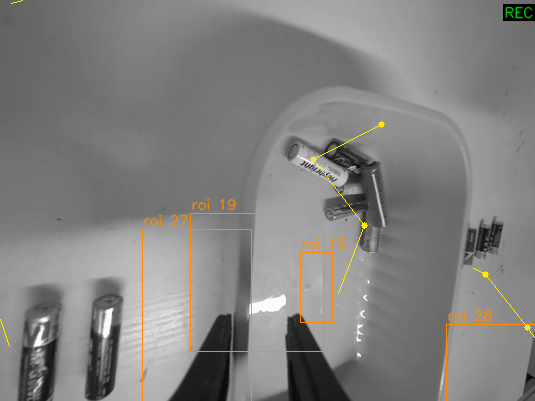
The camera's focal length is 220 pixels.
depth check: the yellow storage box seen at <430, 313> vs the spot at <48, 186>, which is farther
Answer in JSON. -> {"value": "yellow storage box seen at <430, 313>"}
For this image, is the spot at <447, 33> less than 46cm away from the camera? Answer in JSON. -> {"value": true}
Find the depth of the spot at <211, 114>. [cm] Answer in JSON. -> {"value_cm": 13.5}
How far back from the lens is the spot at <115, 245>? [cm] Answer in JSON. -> {"value_cm": 12.2}
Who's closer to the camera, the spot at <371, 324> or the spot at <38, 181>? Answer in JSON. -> {"value": "spot at <38, 181>"}
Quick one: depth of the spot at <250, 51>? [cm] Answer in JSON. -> {"value_cm": 14.1}
